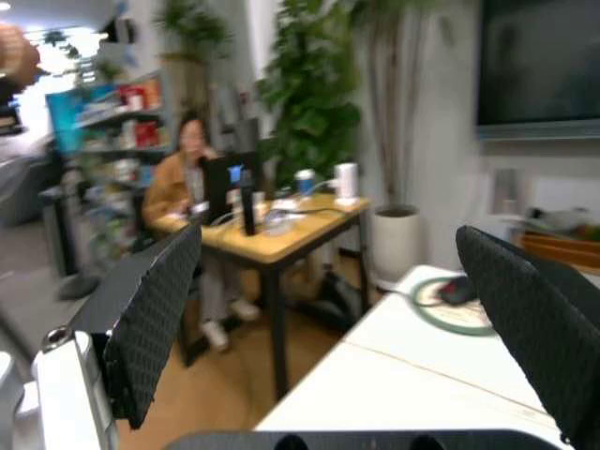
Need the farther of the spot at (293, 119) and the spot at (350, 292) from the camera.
the spot at (293, 119)
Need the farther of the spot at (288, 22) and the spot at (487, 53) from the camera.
the spot at (288, 22)
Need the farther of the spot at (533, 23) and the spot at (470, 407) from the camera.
the spot at (533, 23)
